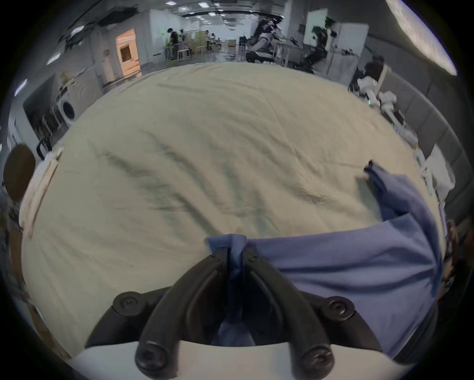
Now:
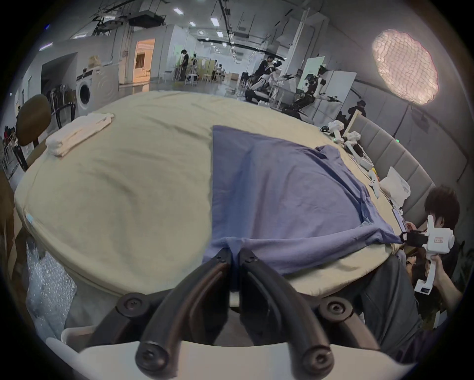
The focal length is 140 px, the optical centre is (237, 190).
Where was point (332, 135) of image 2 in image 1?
[365, 96]
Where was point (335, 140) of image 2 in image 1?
[370, 103]
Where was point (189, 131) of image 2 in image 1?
[119, 153]
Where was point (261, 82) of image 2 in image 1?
[262, 42]
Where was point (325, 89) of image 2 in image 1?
[336, 42]
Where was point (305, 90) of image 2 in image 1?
[314, 44]
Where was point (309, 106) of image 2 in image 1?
[320, 62]
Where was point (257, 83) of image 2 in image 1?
[258, 42]
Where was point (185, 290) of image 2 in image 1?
on the gripper
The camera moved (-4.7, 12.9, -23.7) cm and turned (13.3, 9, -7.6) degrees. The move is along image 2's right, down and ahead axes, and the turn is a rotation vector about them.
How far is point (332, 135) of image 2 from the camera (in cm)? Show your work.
Same point in image 1: (365, 96)
Lens distortion: too large to triangulate
Depth ≈ 95.9 cm
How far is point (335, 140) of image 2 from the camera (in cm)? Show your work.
Same point in image 1: (370, 103)
Lens distortion: too large to triangulate
Depth ≈ 88.4 cm
